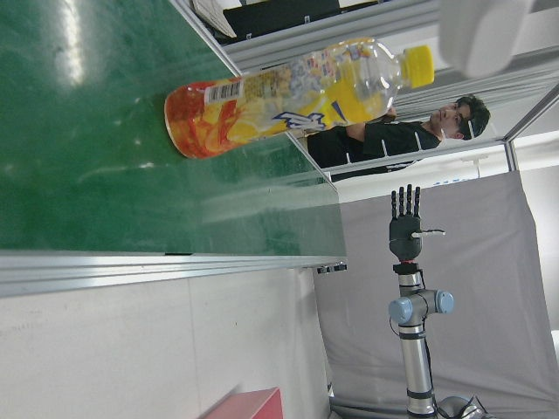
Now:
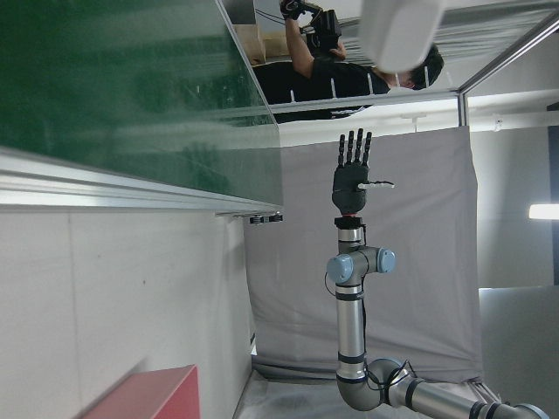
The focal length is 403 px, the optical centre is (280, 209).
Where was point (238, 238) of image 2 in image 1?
[308, 287]
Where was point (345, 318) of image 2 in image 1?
[410, 355]
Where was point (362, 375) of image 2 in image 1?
[431, 410]
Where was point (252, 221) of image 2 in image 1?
[320, 271]
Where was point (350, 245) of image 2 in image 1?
[410, 289]
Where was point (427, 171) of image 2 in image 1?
[483, 215]
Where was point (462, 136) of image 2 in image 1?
[513, 180]
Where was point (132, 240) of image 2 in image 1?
[226, 291]
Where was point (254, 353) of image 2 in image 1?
[331, 394]
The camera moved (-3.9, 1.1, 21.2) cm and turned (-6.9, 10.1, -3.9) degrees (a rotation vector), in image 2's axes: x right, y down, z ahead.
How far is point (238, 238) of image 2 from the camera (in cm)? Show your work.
Match in image 1: (308, 287)
Lens distortion: small
Without the rotation = (308, 287) rotated by (6.9, -10.1, 3.9) degrees = (233, 237)
Parallax in x = 233 - 238 = -5 px, too small to triangulate
Depth ≈ 158.8 cm
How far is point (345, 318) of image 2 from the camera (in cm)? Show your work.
Match in image 1: (410, 355)
Lens distortion: small
Without the rotation = (410, 355) rotated by (6.9, -10.1, 3.9) degrees = (324, 303)
Parallax in x = 324 - 345 = -21 px
Pixels from centre = 324 - 280 = 44 px
Depth = (focal length * move right - pixels from centre * move ahead) / parallax = (403 * (-3.9) - 44 * 21.2) / (-21) = (-1571.7 - 932.8) / (-21) = -2504.5 / (-21) = 119.3 cm
